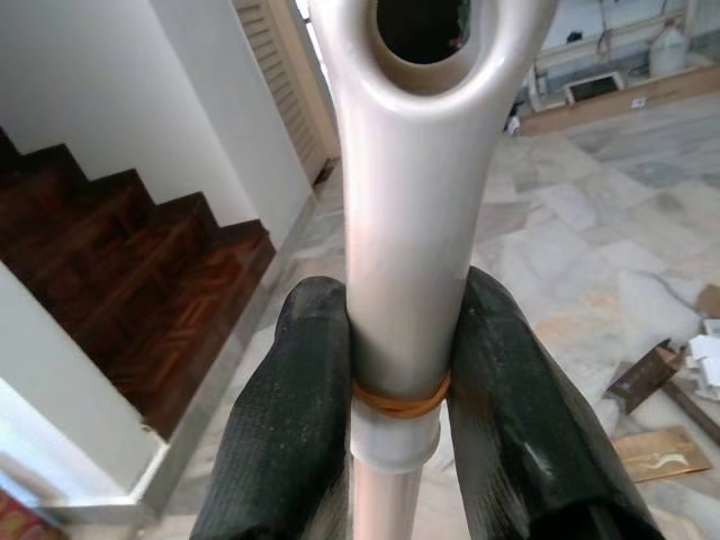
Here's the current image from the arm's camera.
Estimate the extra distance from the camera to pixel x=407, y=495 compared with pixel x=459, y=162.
6.1 cm
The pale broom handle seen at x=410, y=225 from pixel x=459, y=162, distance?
1.1 cm
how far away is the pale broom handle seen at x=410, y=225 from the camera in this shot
6.6 cm
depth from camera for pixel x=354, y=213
7.0 cm
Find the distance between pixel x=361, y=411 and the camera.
9.2 cm
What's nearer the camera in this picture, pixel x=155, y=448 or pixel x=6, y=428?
pixel x=6, y=428
